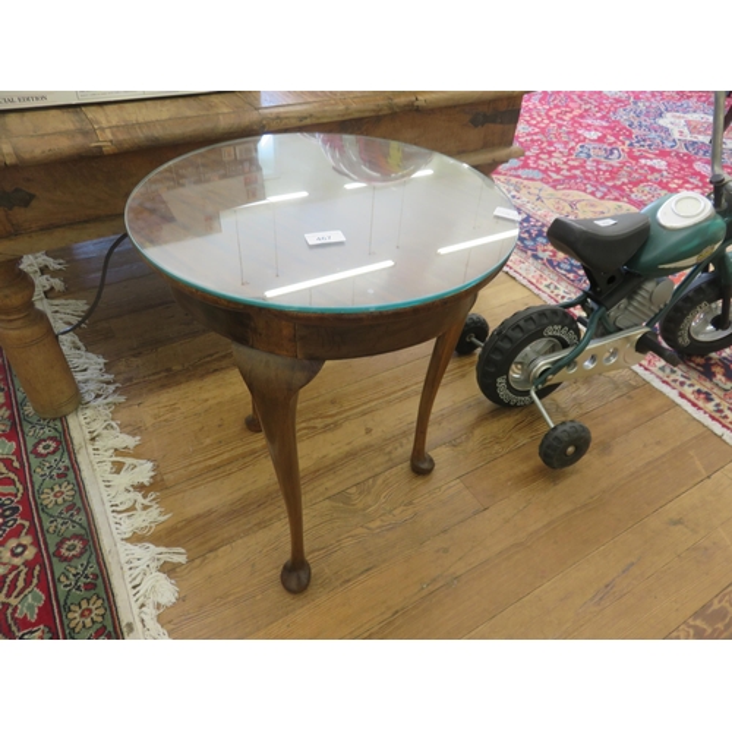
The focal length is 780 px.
which is nearer, the round occasional table seen at <322, 265> or the black motorcycle seat
A) the black motorcycle seat
B) the round occasional table

B)

The round occasional table seen at <322, 265> width?
A) 246 millimetres
B) 450 millimetres

B)

From where this photo was taken, how far away is the dark wood furniture leg seen at <281, 437>?
A) 1611 millimetres
B) 654 millimetres
C) 417 millimetres
D) 1026 millimetres

D)

